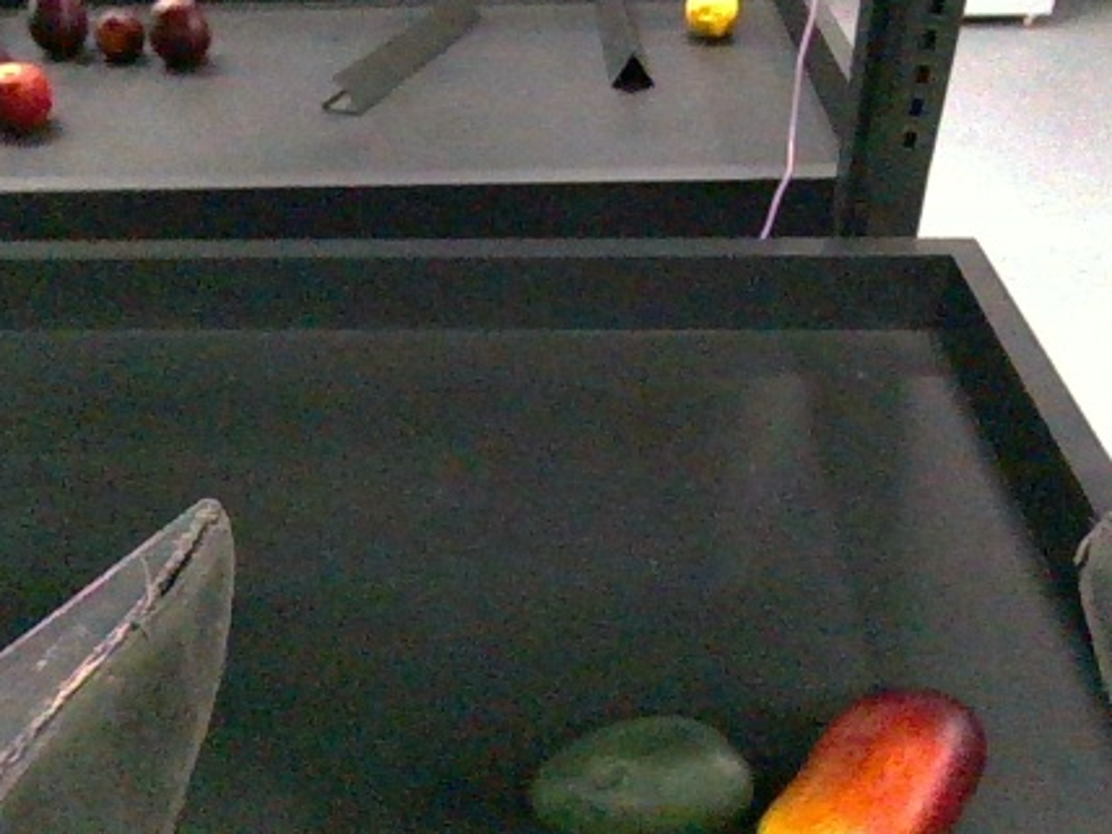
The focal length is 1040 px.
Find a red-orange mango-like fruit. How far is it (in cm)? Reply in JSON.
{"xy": [874, 796], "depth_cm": 44.2}
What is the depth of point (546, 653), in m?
0.559
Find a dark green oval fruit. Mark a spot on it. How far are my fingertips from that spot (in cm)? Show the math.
Where the fingertips would meet: pixel (653, 546), depth ≈ 10.0 cm
Dark green oval fruit: pixel (643, 785), depth ≈ 45.3 cm
Ahead = object depth − fingertip depth = 45.3 − 10.0 = 35.3 cm
Right of the fingertips ≈ 2.3 cm
Down from the fingertips ≈ 18.5 cm
Total distance = √(ahead² + right² + down²) = √(35.3² + 2.3² + 18.5²) = 39.9 cm
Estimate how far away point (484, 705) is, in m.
0.531
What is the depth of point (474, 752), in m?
0.508
